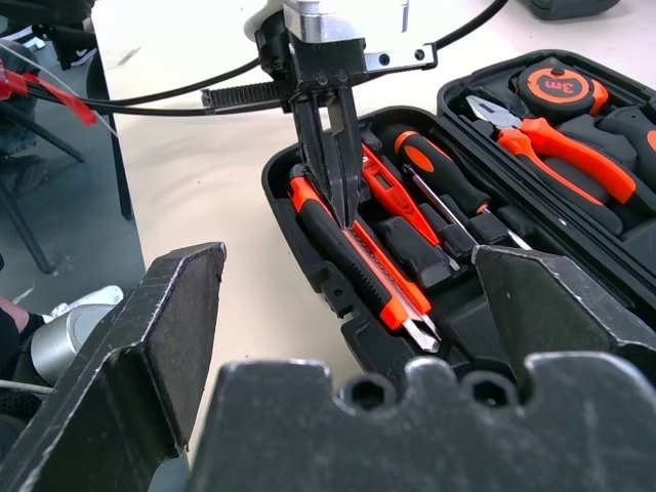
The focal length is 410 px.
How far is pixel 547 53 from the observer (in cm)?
33.4

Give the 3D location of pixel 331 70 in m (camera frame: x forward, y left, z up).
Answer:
(0.190, -0.002, 0.084)

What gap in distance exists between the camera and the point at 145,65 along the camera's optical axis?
42.5cm

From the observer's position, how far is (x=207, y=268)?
3.52 inches

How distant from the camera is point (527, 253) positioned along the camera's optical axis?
81 millimetres

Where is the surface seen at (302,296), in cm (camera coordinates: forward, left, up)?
(24.9, 1.4, -3.0)

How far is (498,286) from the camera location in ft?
0.301

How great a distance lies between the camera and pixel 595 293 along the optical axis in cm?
6.6

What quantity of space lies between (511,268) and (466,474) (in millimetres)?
55

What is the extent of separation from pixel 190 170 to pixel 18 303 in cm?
110.7

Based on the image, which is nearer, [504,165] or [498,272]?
[498,272]

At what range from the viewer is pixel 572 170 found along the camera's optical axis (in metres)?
0.267

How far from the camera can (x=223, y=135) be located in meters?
0.345

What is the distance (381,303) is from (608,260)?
0.123 m

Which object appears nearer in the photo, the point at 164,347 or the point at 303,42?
the point at 164,347

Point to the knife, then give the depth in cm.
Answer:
(359,256), 22.8 cm

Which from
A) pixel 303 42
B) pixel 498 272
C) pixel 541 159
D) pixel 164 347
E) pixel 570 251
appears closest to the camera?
pixel 164 347

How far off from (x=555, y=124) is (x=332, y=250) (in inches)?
7.98
